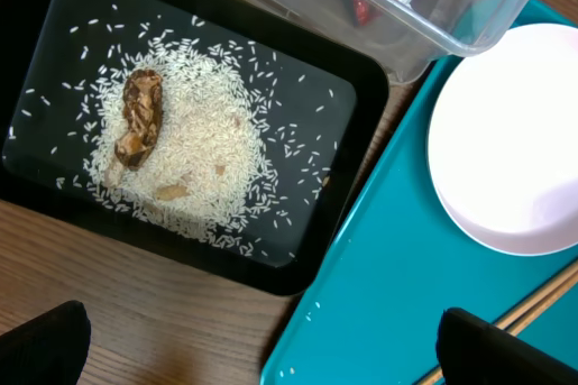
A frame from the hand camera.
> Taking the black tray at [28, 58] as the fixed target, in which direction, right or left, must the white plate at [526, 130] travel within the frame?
left
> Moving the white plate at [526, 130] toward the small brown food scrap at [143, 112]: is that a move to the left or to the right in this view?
left
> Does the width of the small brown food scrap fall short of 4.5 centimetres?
yes
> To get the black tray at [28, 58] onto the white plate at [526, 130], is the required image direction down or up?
down
